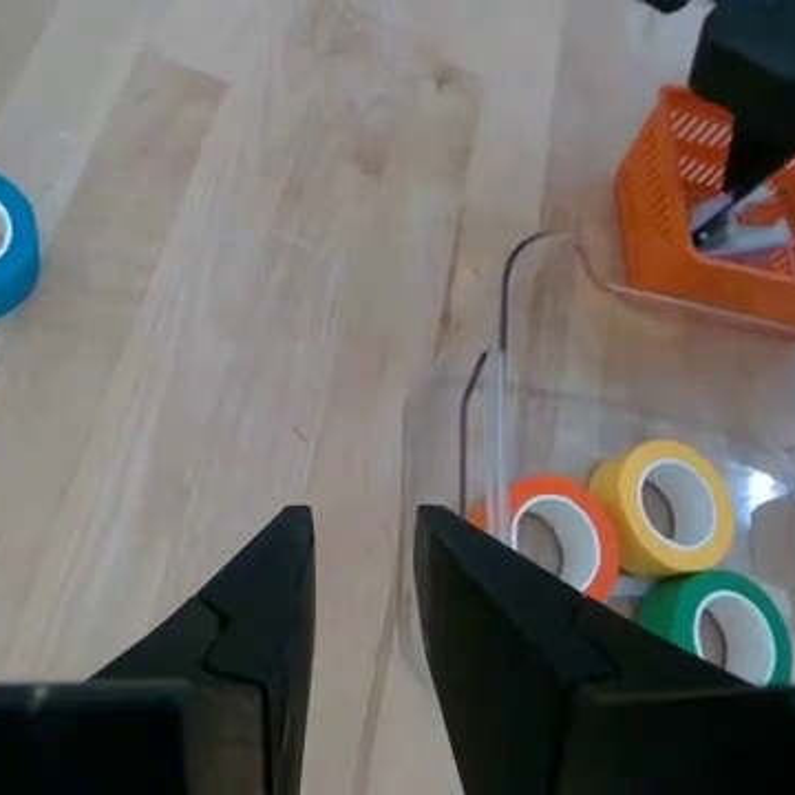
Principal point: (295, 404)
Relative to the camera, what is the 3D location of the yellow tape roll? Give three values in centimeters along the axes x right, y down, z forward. (17.3, 2.8, 33.3)
